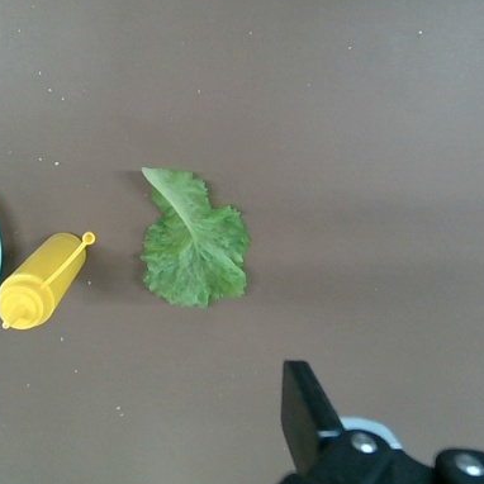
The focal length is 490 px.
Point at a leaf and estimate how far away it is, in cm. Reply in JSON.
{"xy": [195, 247], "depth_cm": 52.2}
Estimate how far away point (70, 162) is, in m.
0.52
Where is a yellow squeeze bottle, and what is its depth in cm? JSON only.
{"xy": [29, 295], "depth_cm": 39.0}
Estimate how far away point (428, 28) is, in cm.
49.5
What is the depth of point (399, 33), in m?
0.50
